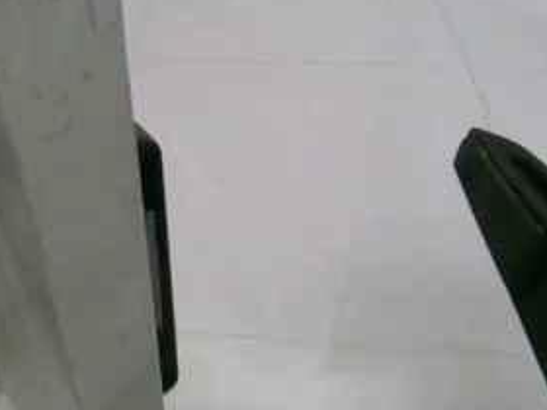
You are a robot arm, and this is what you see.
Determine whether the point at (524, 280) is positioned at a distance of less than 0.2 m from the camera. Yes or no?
yes
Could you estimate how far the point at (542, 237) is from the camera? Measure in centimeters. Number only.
10.8
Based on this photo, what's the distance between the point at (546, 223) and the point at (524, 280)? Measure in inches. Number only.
0.4
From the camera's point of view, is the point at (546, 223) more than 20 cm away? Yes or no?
no
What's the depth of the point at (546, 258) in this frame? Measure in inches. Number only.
4.3
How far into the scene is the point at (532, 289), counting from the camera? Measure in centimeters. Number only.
11.2
